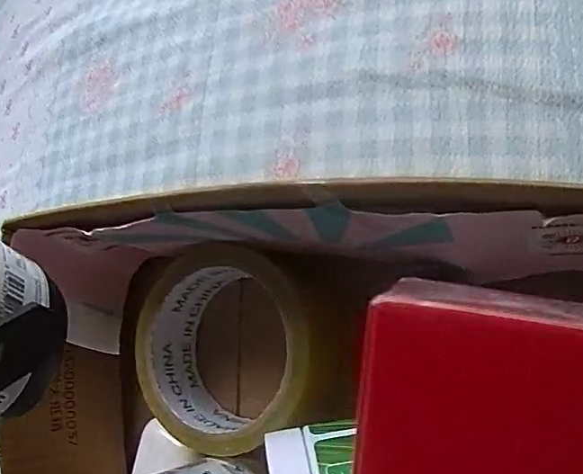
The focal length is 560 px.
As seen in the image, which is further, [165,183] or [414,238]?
[165,183]

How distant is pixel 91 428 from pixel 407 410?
0.857 feet

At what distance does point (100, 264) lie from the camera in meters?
0.295

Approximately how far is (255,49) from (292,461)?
0.236 m

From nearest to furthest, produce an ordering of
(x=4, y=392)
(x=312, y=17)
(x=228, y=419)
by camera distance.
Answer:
(x=4, y=392) → (x=228, y=419) → (x=312, y=17)

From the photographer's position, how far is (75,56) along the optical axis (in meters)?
0.417

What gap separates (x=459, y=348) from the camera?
2.78 inches

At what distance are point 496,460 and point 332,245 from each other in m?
0.166

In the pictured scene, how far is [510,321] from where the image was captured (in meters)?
0.068

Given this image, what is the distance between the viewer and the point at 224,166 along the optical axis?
1.027 ft

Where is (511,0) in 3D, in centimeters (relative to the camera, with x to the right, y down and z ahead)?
(10.2, -12.9, 25.4)

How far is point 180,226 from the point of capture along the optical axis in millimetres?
227

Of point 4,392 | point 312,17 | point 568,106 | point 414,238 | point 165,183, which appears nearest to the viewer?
point 4,392

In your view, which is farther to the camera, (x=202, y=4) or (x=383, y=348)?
(x=202, y=4)

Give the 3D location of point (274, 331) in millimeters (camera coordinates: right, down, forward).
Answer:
(-9, 47, 277)

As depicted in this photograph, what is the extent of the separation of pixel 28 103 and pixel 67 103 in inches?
2.58

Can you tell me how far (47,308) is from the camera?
15.6cm

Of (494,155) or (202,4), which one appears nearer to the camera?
(494,155)

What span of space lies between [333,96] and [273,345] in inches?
5.21

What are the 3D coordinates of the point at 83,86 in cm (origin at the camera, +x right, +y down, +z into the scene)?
(-16.7, -12.3, 40.1)

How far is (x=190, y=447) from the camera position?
0.246 meters

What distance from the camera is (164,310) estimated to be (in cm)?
26.8
